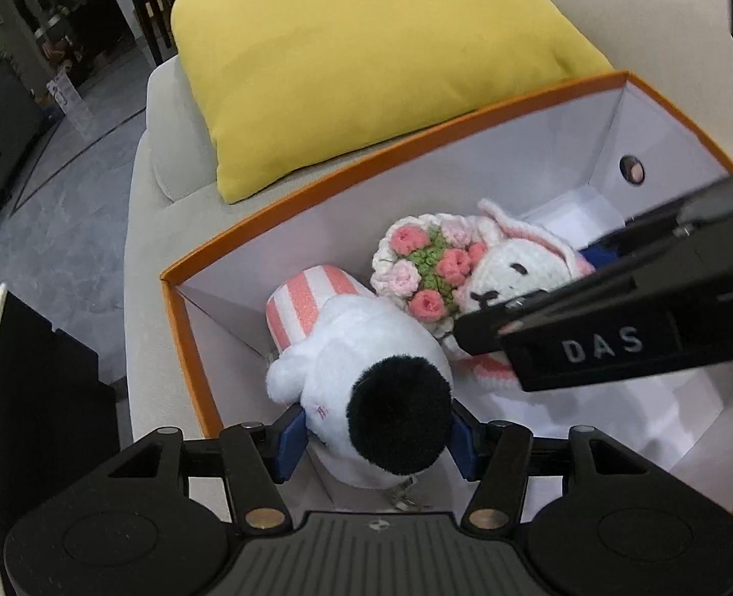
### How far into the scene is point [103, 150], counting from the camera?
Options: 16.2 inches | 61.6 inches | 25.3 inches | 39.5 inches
61.6 inches

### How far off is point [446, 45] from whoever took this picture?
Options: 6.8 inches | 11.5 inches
11.5 inches

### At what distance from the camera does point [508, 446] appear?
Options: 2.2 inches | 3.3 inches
3.3 inches

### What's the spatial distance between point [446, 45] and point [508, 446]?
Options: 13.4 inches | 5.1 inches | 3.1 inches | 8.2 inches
13.4 inches

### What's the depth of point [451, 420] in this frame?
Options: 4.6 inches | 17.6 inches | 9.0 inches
4.6 inches

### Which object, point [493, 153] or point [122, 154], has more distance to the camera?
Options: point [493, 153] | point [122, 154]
point [122, 154]

